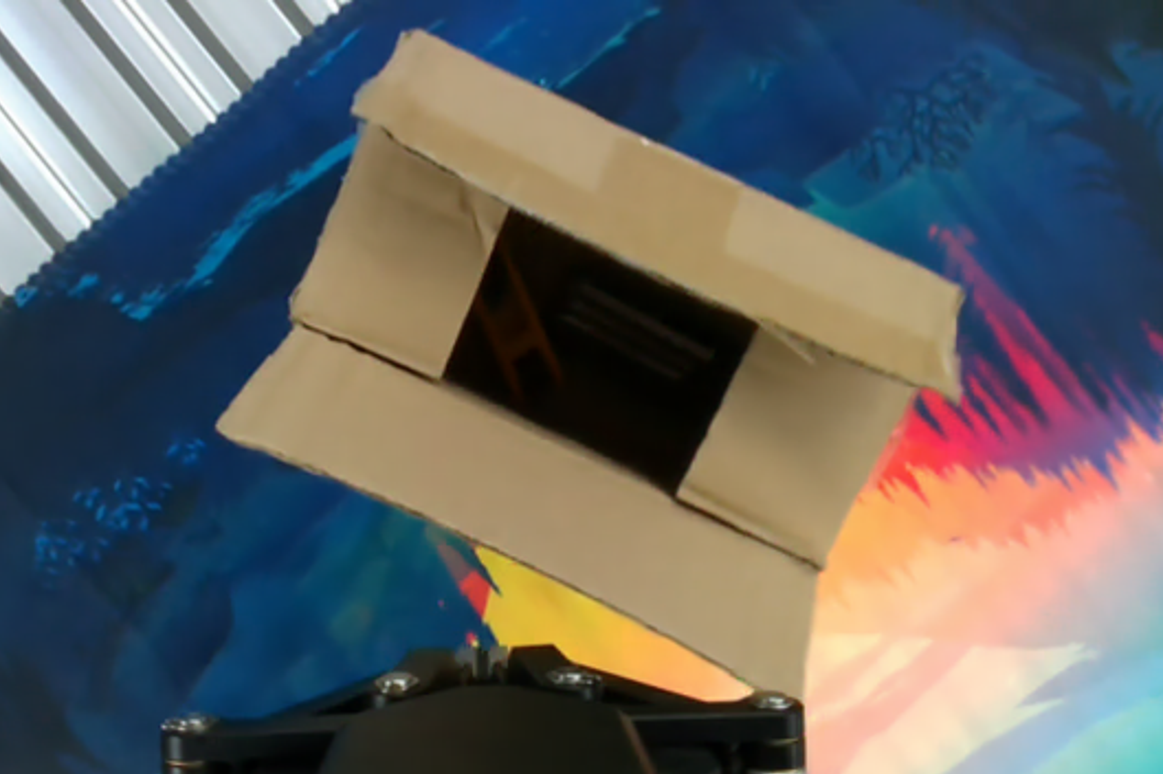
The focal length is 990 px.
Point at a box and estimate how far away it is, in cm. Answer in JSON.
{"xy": [605, 359], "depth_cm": 46.4}
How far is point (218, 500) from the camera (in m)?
0.49
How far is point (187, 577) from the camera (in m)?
0.49
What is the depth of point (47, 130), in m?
0.48
